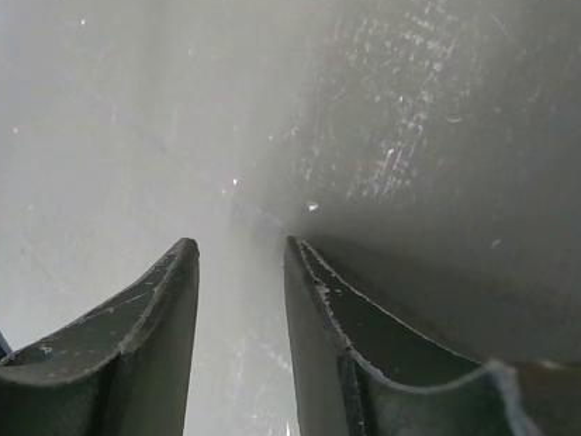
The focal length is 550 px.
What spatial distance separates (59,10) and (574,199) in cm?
20.6

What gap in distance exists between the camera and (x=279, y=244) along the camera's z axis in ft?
0.518

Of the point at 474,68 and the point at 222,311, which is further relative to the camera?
the point at 222,311

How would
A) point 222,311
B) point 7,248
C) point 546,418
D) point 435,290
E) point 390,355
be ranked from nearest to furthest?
1. point 546,418
2. point 390,355
3. point 435,290
4. point 222,311
5. point 7,248

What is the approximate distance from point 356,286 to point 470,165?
0.144 feet

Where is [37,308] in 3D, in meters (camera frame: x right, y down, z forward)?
(-0.137, 0.049, 0.294)

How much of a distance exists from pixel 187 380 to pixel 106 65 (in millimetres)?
131

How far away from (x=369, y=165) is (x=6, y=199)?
24.2cm

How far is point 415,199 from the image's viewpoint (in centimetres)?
12.6

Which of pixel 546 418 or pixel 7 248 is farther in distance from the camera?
pixel 7 248

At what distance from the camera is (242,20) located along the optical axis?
150 mm

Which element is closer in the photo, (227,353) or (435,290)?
(435,290)

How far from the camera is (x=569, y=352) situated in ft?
0.363

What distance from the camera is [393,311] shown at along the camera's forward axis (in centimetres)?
13.6

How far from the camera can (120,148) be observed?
20.6cm

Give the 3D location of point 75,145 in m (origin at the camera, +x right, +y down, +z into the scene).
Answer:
(-0.093, -0.031, 0.231)

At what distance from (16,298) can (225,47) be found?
23.2cm

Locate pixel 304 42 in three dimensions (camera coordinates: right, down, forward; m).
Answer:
(0.004, -0.045, 0.138)

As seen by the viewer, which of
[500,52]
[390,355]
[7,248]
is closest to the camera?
[390,355]

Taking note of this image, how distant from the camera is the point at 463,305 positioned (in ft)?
0.405

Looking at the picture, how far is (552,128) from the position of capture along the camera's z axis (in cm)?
10.4

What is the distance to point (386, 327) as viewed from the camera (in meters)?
0.091

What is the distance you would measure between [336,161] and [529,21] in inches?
2.12
